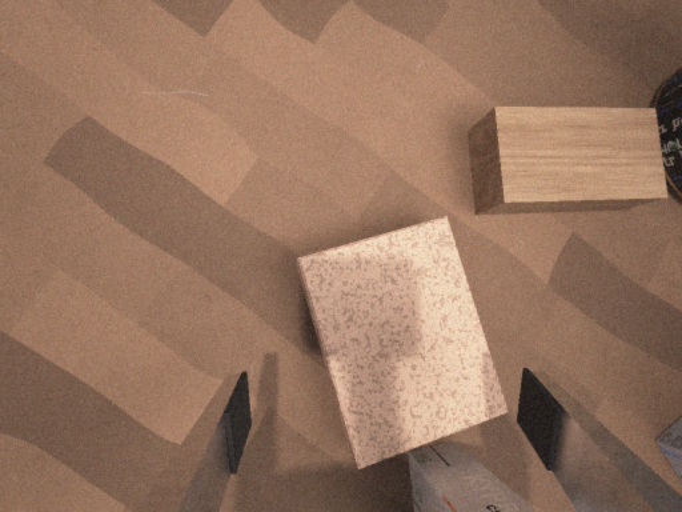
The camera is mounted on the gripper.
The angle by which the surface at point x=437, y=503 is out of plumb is 0 degrees.
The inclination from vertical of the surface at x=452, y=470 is 0 degrees.
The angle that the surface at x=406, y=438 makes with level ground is 0 degrees.
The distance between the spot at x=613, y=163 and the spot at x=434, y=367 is 3.9 in.
